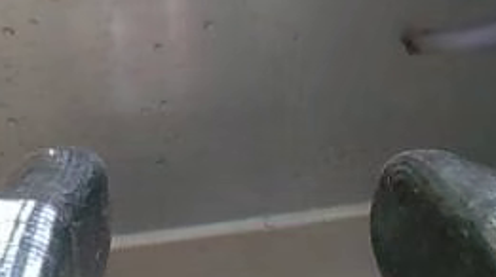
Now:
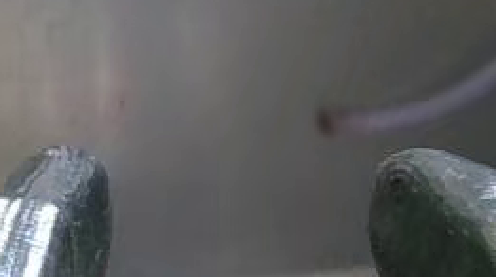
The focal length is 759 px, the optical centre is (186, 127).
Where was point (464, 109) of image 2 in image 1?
out of view
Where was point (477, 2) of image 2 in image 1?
out of view
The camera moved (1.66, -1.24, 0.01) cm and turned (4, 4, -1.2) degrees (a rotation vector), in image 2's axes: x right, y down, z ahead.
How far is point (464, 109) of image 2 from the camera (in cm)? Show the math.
Match in image 1: out of view, so can't triangulate
Depth by eye ≈ 44.4 cm
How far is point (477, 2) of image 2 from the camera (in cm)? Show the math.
Match in image 1: out of view, so can't triangulate
Depth by eye ≈ 40.5 cm
